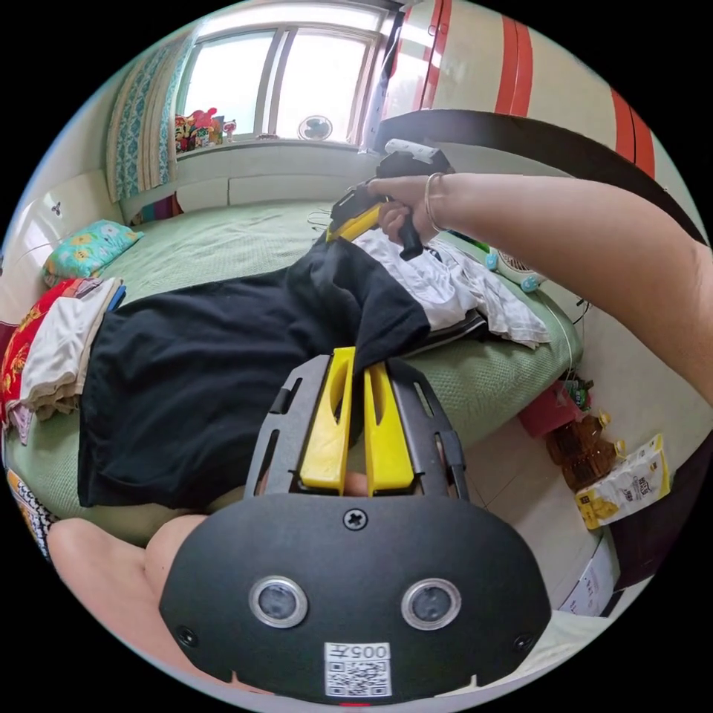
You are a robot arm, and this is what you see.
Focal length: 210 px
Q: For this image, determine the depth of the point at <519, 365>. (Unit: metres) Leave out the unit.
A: 0.395
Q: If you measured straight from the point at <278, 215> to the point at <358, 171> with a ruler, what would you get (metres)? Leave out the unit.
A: 0.938
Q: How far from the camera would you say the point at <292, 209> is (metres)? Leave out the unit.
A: 1.052
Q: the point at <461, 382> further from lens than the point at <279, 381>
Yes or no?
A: Yes.
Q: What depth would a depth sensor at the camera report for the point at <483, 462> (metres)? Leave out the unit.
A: 0.796
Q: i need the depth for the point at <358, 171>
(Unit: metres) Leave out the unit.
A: 1.295
